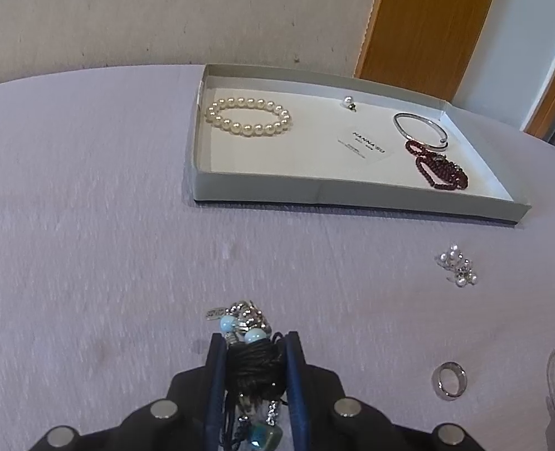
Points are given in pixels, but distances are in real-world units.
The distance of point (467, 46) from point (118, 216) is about 49.3 centimetres.
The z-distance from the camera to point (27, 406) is 11.3 centimetres.
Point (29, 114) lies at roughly 27.9 centimetres from the camera.
